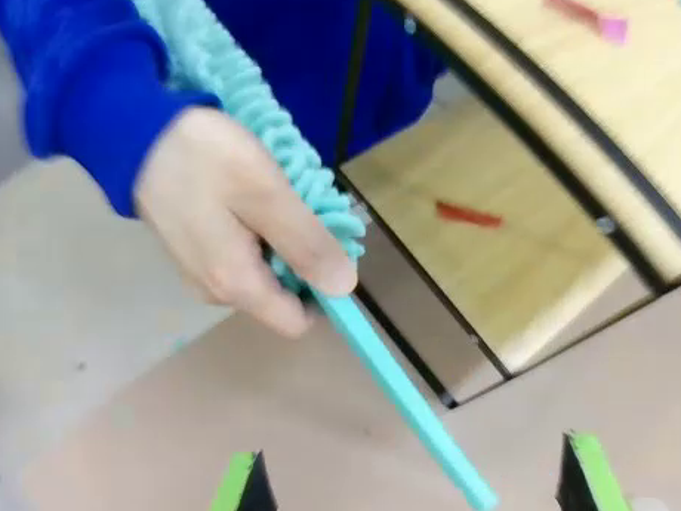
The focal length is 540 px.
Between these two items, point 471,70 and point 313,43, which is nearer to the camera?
point 471,70

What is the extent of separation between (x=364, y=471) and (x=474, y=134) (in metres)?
0.315

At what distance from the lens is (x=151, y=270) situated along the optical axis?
1475 mm

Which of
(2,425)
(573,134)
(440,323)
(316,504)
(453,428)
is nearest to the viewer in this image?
(573,134)

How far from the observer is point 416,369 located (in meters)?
0.510

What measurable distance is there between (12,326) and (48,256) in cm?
23.6

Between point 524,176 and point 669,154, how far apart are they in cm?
20.5

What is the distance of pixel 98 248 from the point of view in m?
1.490

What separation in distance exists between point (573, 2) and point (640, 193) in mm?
121

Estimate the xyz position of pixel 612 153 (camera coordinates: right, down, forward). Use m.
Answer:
(0.115, -0.046, 0.207)

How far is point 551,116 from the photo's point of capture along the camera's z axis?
0.700 feet

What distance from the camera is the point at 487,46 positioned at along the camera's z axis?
22.5 cm

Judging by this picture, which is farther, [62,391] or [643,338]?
[62,391]

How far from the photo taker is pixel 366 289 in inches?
21.31

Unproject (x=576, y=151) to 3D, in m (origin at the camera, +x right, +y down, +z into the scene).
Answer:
(0.098, -0.045, 0.208)

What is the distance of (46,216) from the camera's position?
1519 millimetres

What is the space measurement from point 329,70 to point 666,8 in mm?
384

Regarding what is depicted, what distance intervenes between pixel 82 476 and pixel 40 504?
5.7 centimetres

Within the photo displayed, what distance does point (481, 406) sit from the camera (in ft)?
1.640

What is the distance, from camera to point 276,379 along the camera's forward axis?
0.497m

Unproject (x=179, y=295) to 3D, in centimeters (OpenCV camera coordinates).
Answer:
(-44.7, 10.6, 144.9)

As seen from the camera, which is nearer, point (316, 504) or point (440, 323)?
point (316, 504)

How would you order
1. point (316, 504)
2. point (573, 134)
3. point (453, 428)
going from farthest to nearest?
1. point (453, 428)
2. point (316, 504)
3. point (573, 134)
